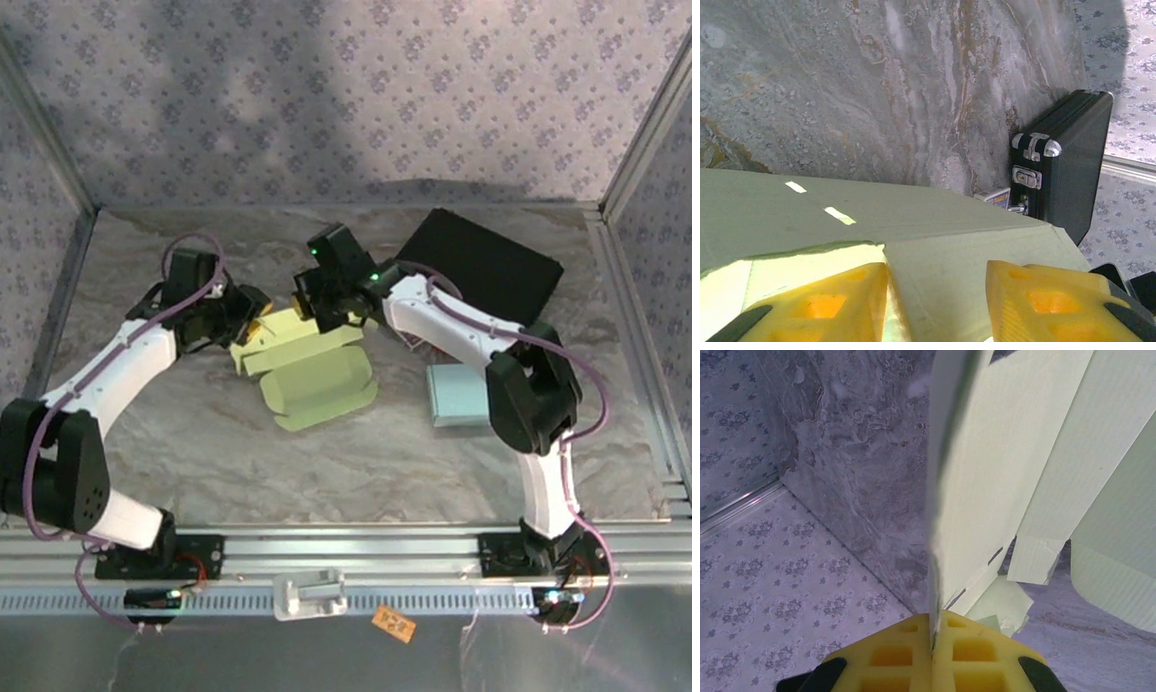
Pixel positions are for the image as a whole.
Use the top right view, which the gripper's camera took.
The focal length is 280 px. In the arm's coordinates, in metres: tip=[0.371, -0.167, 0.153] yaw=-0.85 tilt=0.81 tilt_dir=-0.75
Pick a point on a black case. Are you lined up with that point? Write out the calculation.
Black case: at (1070, 163)
Where the gripper would land if lowered vertically: (922, 267)
Gap right in the image ≈ 0.331 m
Gap up in the image ≈ -0.064 m (measured in the arm's xy plane; from this camera angle, the point appears above the landing spot)
Image right, in the arm's axes = (cos(yaw), sin(yaw)) = (cos(-0.85), sin(-0.85)) = (0.660, -0.751)
Image up, in the arm's axes = (-sin(yaw), cos(yaw)) = (0.751, 0.660)
Move = gap right × image right + gap up × image up = 0.331 × (0.660, -0.751) + (-0.064) × (0.751, 0.660) = (0.170, -0.291) m
Goal = tip + move = (0.371, -0.167) + (0.170, -0.291) = (0.541, -0.458) m
Length of the move = √(0.170² + (-0.291)²) = 0.337 m
Lined up (within 0.02 m)? 0.337 ≥ 0.02, so no
